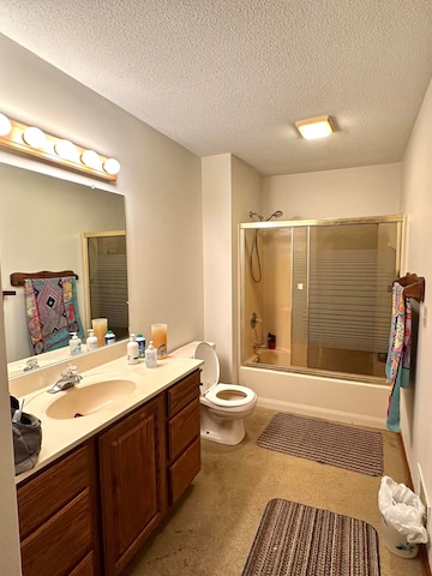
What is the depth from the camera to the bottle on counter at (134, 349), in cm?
196.4
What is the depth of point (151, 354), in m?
1.891
